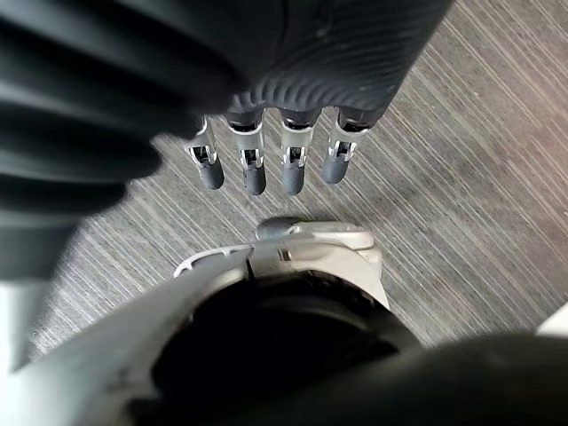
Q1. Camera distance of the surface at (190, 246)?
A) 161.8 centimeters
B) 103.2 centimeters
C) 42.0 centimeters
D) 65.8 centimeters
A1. D)

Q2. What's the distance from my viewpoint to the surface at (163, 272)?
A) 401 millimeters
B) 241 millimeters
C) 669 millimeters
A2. C)

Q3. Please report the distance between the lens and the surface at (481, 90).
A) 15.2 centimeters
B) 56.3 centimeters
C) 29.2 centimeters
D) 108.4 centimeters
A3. B)

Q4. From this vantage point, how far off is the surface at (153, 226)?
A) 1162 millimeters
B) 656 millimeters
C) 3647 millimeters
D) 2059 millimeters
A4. B)

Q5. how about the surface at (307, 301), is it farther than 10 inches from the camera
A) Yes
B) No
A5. B)

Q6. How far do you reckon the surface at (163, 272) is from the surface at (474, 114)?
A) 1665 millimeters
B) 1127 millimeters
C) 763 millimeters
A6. C)

